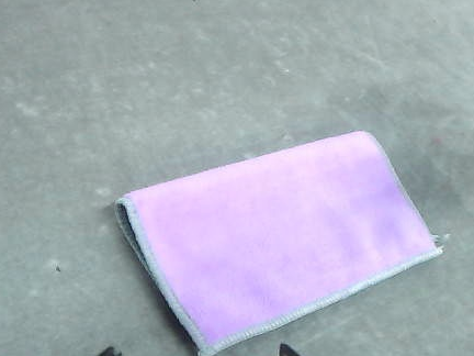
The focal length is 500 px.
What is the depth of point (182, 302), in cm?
31.2
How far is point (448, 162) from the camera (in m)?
0.47
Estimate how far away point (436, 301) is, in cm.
37.5
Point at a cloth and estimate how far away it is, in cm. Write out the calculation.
Position in the image: (250, 244)
Opposite edges: (246, 160), (312, 310)
Size in pixels = √((312 − 246)² + (310 − 160)²) = 164 px
Physical size ≈ 12.7 cm
Distance = focal length × physical size ÷ size in pixels = 500 × 12.7 ÷ 164 = 38.7 cm
